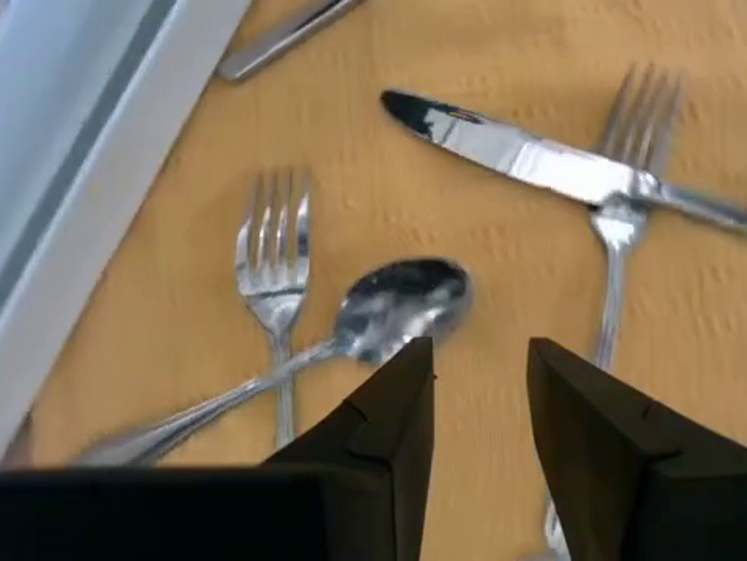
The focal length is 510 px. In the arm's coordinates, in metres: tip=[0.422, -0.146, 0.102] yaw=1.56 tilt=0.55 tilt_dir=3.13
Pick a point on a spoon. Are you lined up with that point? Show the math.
Spoon: pixel (408, 303)
Where the gripper would land: (456, 371)
Error right in the picture ≈ -0.019 m
Error up in the picture ≈ 0.025 m
Picture right, in the arm's axes = (cos(yaw), sin(yaw)) = (cos(1.56), sin(1.56)) = (0.011, 1.000)
Picture up, in the arm's axes = (-sin(yaw), cos(yaw)) = (-1.000, 0.011)
Move = error right * picture right + error up * picture up = -0.019 * (0.011, 1.000) + 0.025 * (-1.000, 0.011) = (-0.025, -0.019) m
New position = tip + move = (0.422, -0.146) + (-0.025, -0.019) = (0.397, -0.165) m
Length of the move = sqrt((-0.025)^2 + (-0.019)^2) = 0.031 m
Lined up (within 0.02 m)? 0.031 >= 0.02, so no
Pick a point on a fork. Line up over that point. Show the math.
Fork: pixel (273, 243)
Where the gripper would land: (456, 371)
Error right in the picture ≈ -0.073 m
Error up in the picture ≈ 0.048 m
Picture right, in the arm's axes = (cos(yaw), sin(yaw)) = (cos(1.56), sin(1.56)) = (0.011, 1.000)
Picture up, in the arm's axes = (-sin(yaw), cos(yaw)) = (-1.000, 0.011)
Move = error right * picture right + error up * picture up = -0.073 * (0.011, 1.000) + 0.048 * (-1.000, 0.011) = (-0.049, -0.072) m
New position = tip + move = (0.422, -0.146) + (-0.049, -0.072) = (0.373, -0.218) m
Length of the move = sqrt((-0.049)^2 + (-0.072)^2) = 0.087 m
Lined up to begin with (within 0.02 m)? 0.087 >= 0.02, so no
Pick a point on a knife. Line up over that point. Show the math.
Knife: pixel (536, 161)
Where the gripper would land: (456, 371)
Error right in the picture ≈ 0.033 m
Error up in the picture ≈ 0.086 m
Picture right, in the arm's axes = (cos(yaw), sin(yaw)) = (cos(1.56), sin(1.56)) = (0.011, 1.000)
Picture up, in the arm's axes = (-sin(yaw), cos(yaw)) = (-1.000, 0.011)
Move = error right * picture right + error up * picture up = 0.033 * (0.011, 1.000) + 0.086 * (-1.000, 0.011) = (-0.086, 0.034) m
New position = tip + move = (0.422, -0.146) + (-0.086, 0.034) = (0.336, -0.112) m
Length of the move = sqrt((-0.086)^2 + 0.034^2) = 0.092 m
Lined up to begin with (within 0.02 m)? 0.092 >= 0.02, so no
